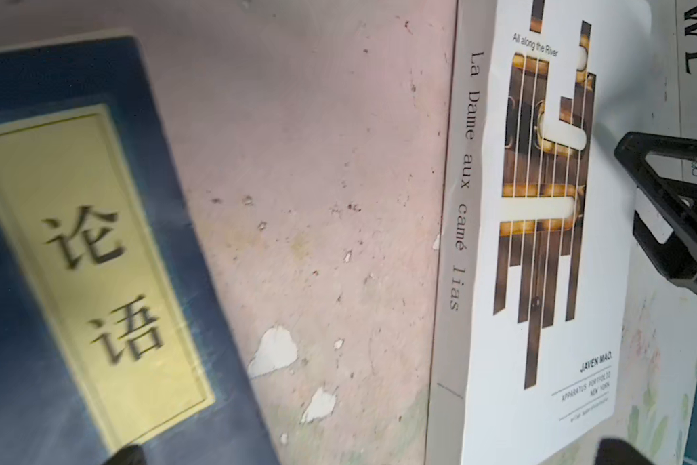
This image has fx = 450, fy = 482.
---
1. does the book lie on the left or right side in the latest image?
right
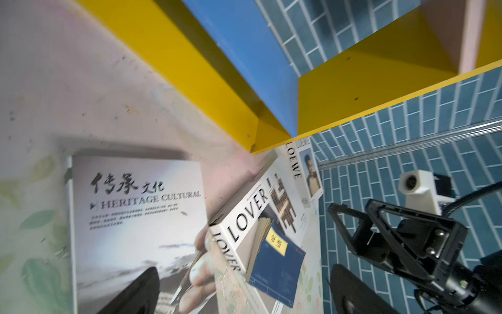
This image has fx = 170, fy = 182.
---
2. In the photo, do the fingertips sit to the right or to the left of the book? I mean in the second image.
right
